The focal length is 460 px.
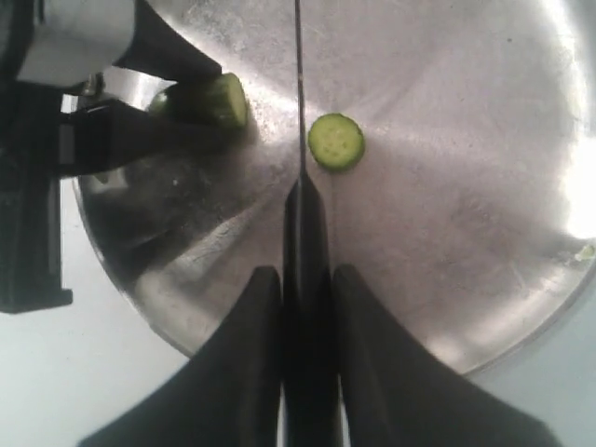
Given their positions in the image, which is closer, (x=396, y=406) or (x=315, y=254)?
(x=396, y=406)

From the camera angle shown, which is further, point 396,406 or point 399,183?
point 399,183

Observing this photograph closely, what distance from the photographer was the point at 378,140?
24.9cm

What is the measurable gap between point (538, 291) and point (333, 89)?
14.5 centimetres

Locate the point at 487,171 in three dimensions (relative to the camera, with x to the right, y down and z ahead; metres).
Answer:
(0.096, -0.017, 0.234)

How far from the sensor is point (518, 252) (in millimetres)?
220

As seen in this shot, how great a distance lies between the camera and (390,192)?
0.242 m

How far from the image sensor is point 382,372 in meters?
0.074

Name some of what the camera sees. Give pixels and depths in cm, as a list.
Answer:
- knife (304, 234): 12.3 cm
- plate (447, 242): 22.9 cm
- cut slice (335, 142): 22.7 cm

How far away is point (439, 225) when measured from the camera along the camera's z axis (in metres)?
0.232

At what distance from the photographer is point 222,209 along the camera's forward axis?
24.3cm

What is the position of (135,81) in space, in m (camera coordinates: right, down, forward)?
(-0.093, -0.071, 0.265)

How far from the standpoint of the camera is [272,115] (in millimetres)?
254

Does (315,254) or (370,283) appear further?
(370,283)

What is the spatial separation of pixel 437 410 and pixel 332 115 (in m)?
0.181

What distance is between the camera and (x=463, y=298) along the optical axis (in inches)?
8.65

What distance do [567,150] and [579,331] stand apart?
0.283ft

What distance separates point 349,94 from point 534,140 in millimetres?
97
